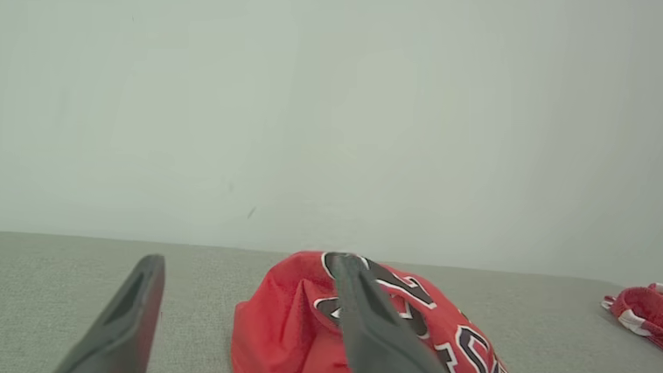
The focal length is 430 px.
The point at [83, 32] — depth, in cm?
approx. 47.8 cm

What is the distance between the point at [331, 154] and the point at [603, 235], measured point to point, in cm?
approx. 54.3 cm

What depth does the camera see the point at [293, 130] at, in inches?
approx. 23.6 in

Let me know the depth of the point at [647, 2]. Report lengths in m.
approx. 0.726 m

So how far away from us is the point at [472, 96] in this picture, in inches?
approx. 26.6 in

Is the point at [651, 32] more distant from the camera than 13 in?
yes

